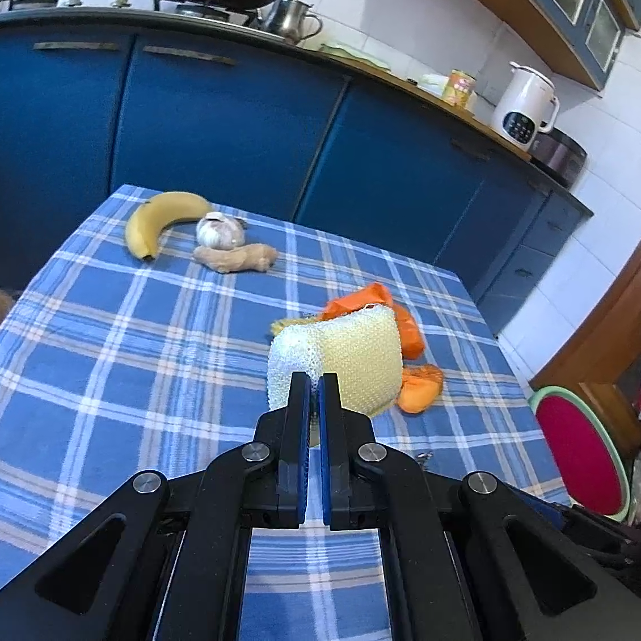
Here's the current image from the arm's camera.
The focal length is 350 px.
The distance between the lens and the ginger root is 36.7 centimetres.
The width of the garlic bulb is 5.3 centimetres.
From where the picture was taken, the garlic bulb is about 36.3 centimetres away.
